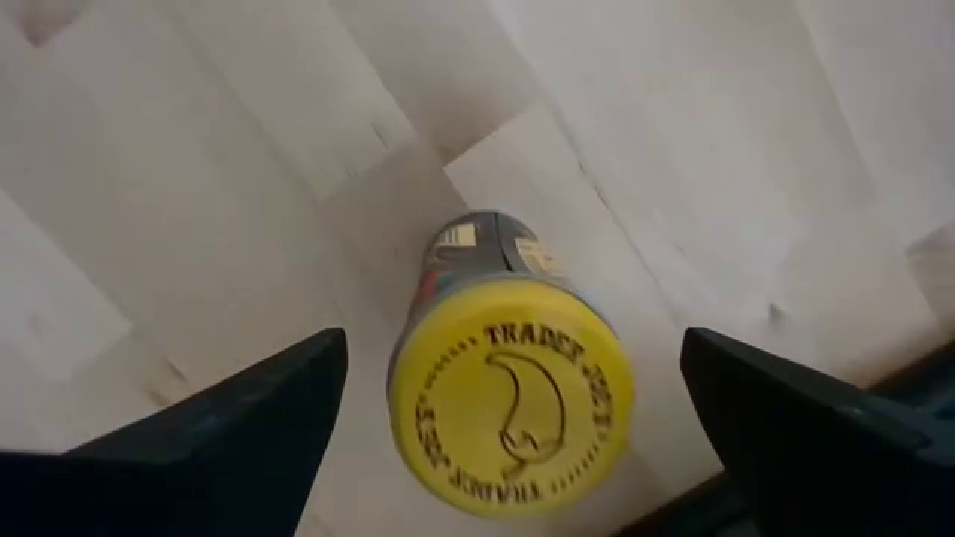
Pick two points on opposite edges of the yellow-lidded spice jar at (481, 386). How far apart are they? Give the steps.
True size ≈ 4.7 cm
Edge pixels: (400, 454), (585, 301)
Apparent size = √((585 − 400)² + (454 − 301)²) = 240 px
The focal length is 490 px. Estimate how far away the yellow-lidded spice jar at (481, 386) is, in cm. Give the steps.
Depth = focal length × true size / apparent size = 490 × 4.7 / 240 = 9.6 cm
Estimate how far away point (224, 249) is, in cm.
19.4
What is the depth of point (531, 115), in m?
0.183
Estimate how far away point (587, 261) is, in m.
0.198
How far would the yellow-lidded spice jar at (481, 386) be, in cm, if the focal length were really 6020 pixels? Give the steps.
Depth = focal length × true size / apparent size = 6020 × 4.7 / 240 = 117.9 cm
